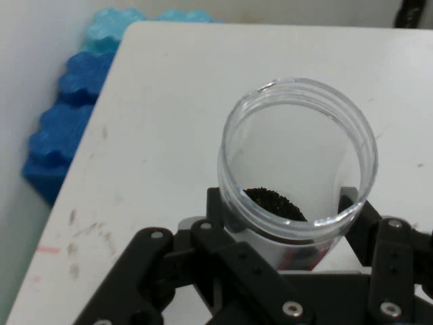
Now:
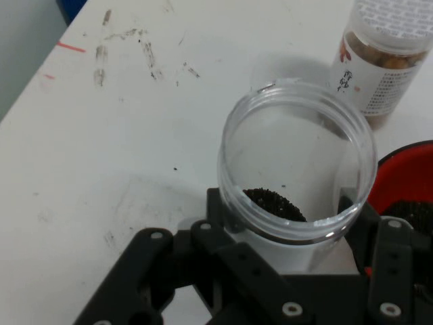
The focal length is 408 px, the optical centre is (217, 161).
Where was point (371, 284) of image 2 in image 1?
on the gripper
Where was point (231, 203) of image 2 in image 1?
moved
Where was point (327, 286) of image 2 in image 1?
on the gripper
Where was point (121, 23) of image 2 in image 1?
[83, 221]
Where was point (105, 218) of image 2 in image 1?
out of view
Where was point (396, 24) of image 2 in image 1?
hidden
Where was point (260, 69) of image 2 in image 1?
hidden
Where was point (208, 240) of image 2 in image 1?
on the gripper
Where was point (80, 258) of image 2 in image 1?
out of view
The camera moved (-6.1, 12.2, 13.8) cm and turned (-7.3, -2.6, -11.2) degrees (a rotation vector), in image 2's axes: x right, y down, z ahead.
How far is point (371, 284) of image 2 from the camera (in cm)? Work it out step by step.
Same point in image 1: it moves with the camera, so can't triangulate
Depth ≈ 10.6 cm
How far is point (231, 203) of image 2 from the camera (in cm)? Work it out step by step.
Same point in image 1: it moved, so can't triangulate
Depth ≈ 16.7 cm
